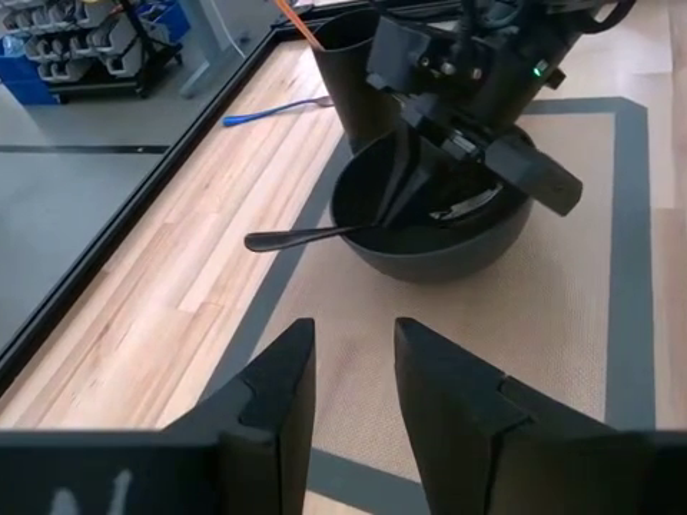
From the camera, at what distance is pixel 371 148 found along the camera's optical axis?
1.260 ft

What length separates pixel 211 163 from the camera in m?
0.581

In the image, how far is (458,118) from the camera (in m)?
0.298

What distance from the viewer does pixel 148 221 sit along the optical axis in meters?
0.533

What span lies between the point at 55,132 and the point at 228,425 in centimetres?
354.4

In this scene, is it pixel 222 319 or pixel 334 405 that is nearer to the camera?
pixel 334 405

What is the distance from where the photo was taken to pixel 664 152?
16.05 inches

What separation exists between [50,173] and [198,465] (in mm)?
3079

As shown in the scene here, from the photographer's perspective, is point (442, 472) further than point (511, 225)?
No

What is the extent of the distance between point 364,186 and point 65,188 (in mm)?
2557

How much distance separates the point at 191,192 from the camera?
0.551 m

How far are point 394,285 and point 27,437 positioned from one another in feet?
1.171

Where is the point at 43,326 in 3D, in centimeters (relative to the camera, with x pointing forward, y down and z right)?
(44.4, 7.0, -30.1)

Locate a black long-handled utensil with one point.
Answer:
[289, 238]

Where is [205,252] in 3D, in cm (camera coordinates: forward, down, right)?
(47.0, -0.5, -14.2)

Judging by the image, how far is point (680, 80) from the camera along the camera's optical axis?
464mm

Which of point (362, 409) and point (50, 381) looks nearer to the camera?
point (362, 409)

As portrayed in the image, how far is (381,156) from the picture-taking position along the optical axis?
38.8cm
